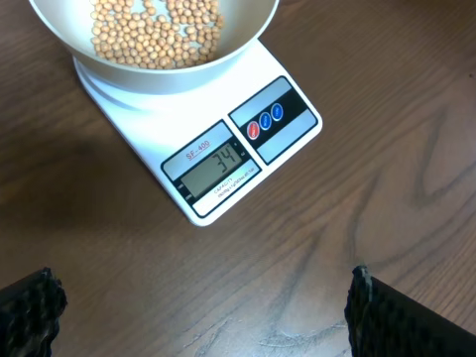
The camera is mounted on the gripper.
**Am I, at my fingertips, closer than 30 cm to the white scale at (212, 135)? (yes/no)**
yes

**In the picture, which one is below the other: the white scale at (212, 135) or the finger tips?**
the finger tips

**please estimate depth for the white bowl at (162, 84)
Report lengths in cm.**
21.1 cm

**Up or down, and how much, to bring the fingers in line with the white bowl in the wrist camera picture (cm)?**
up by 3.4 cm

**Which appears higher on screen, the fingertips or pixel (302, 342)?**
the fingertips

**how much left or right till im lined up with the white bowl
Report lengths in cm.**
left by 3.0 cm

